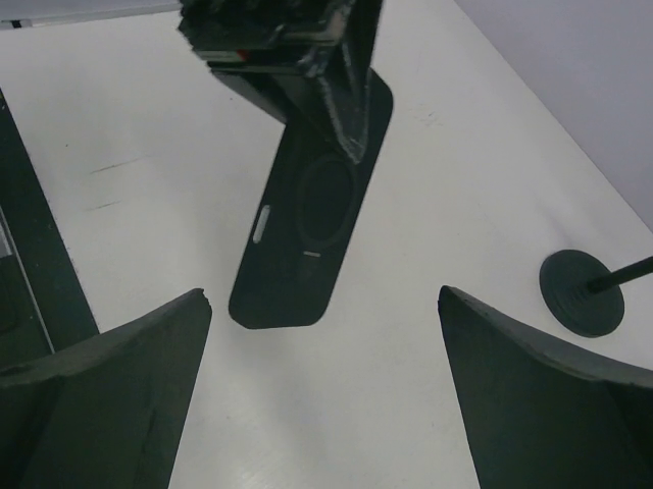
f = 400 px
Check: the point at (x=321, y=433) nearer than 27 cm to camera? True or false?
False.

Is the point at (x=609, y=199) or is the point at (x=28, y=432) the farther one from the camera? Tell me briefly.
The point at (x=609, y=199), it's more distant.

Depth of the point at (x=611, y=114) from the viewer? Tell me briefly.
It's roughly 58.3 cm from the lens.

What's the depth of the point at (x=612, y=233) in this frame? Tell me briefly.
The depth is 56.3 cm.

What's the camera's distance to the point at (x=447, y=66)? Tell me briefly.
I'd estimate 62.2 cm.

